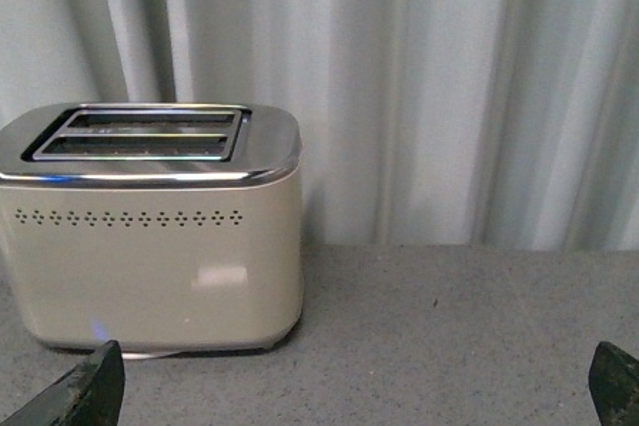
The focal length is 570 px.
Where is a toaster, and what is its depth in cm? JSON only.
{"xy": [147, 218], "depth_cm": 41.5}
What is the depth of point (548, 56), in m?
0.58
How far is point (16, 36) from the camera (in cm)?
53.5
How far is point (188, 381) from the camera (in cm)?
47.4
